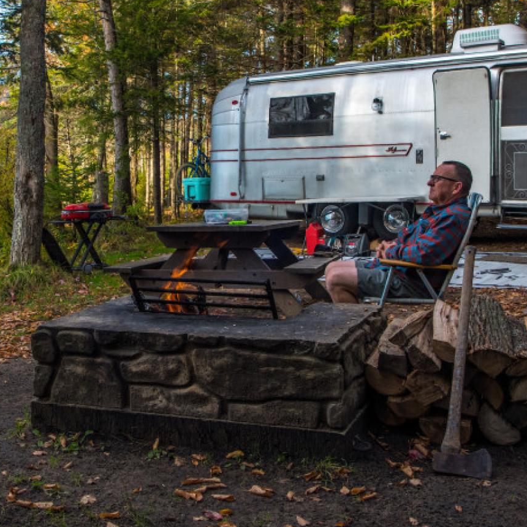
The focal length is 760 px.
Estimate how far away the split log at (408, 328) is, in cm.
383.4
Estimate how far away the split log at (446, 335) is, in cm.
359.8
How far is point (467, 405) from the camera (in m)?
3.646
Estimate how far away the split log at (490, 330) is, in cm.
353.3
